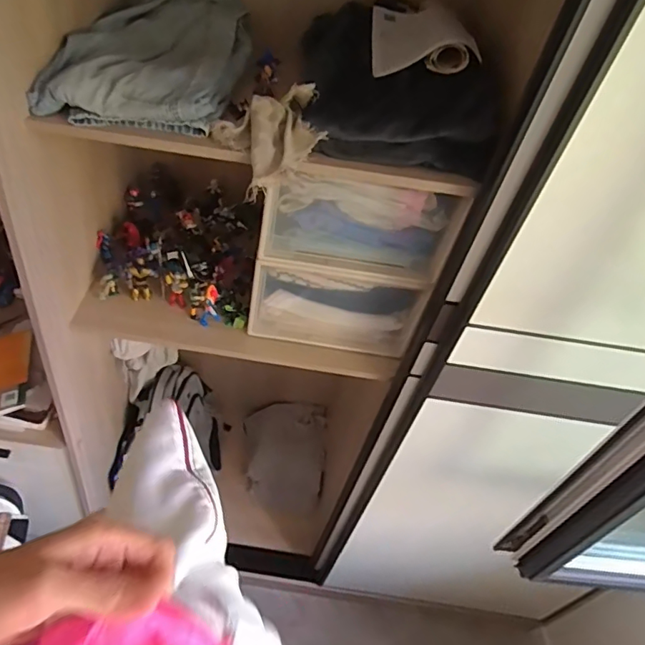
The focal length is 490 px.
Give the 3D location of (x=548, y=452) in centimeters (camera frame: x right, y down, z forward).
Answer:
(42.7, 24.1, 106.3)

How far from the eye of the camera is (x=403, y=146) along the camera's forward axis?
0.737 meters

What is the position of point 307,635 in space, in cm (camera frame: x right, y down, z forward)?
(-6.8, 101.9, 179.2)

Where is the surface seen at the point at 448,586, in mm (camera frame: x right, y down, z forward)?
(361, 772, 1658)

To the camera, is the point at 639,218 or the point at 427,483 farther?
the point at 427,483

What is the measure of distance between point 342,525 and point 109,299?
2.948 feet

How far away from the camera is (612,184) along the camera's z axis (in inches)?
26.43

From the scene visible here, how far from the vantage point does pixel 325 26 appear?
0.994m

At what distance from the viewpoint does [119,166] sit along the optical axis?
3.757ft

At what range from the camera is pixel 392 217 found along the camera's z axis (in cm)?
86.9

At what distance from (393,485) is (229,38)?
1069 millimetres

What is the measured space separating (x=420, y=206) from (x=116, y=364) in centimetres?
98.5

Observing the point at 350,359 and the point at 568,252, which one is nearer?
the point at 568,252

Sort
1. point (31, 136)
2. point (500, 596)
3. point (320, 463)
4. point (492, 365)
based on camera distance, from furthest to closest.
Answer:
1. point (320, 463)
2. point (500, 596)
3. point (492, 365)
4. point (31, 136)

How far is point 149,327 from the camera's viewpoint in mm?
1061

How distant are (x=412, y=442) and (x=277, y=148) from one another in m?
0.698

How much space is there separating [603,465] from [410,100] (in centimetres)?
60.3

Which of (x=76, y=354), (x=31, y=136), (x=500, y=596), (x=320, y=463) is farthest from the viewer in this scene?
(x=320, y=463)

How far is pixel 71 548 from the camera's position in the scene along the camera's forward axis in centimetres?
28.9

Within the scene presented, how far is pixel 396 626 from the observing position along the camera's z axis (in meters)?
1.832

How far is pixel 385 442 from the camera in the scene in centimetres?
113.7

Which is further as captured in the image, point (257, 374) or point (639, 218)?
point (257, 374)

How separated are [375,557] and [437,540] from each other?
0.218 meters
